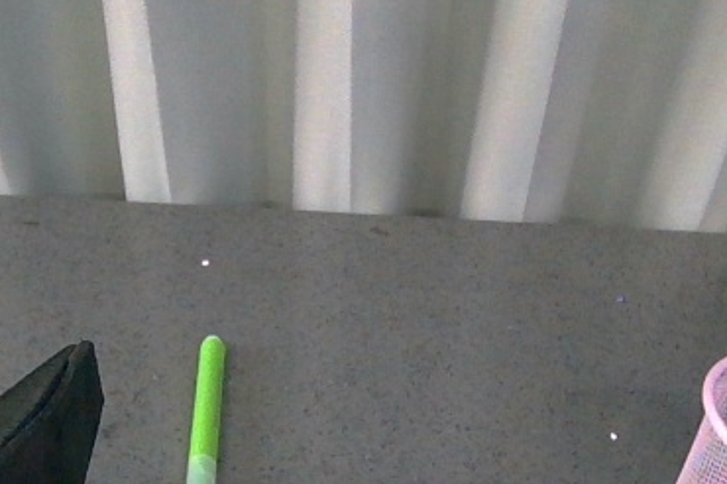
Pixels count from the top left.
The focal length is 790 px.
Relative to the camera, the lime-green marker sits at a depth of 439 mm.
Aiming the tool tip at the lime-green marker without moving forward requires 83 mm left and 258 mm down.
